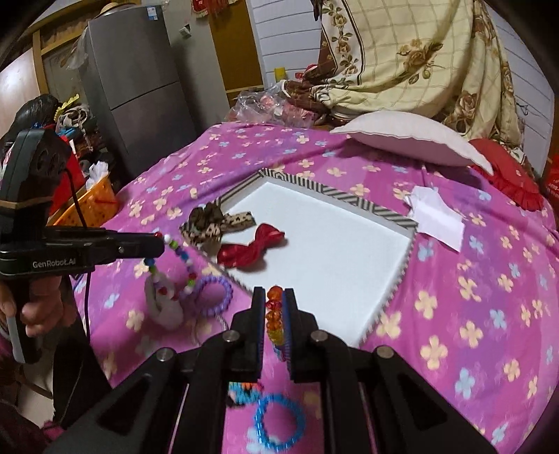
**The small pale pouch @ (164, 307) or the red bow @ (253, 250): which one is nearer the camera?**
The small pale pouch.

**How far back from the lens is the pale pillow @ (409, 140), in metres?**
About 0.371 m.

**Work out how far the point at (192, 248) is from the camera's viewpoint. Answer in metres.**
About 0.362 m.

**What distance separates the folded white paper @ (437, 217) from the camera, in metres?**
About 0.288 m.

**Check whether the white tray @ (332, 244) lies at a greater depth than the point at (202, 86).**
No.

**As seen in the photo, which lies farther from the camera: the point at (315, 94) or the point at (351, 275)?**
The point at (315, 94).

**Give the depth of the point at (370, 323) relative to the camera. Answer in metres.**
About 0.209 m.

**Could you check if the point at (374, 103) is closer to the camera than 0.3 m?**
No.

